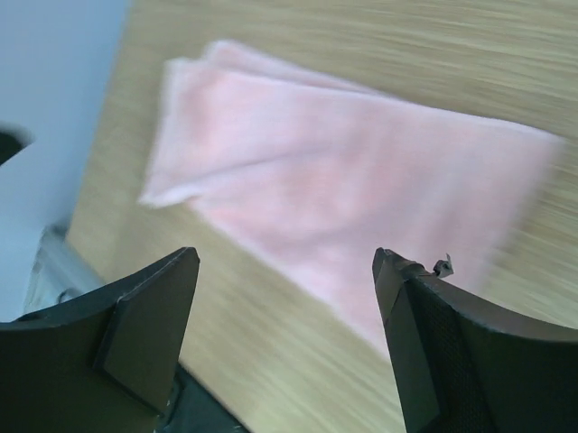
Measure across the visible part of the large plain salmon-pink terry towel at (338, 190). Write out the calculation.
True span ≈ 19.9 cm
Opposite edges: (309, 292), (368, 88)
Apparent span = sqrt((368 - 309)^2 + (292 - 88)^2) = 212 px
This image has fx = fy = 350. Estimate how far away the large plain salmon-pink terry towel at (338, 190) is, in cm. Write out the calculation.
Depth = focal length * true span / apparent span = 350 * 19.9 / 212 = 32.9 cm
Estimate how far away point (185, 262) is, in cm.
13.4
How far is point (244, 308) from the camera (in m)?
0.387
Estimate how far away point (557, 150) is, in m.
0.245
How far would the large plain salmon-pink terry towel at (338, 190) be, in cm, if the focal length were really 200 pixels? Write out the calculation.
Depth = focal length * true span / apparent span = 200 * 19.9 / 212 = 18.8 cm
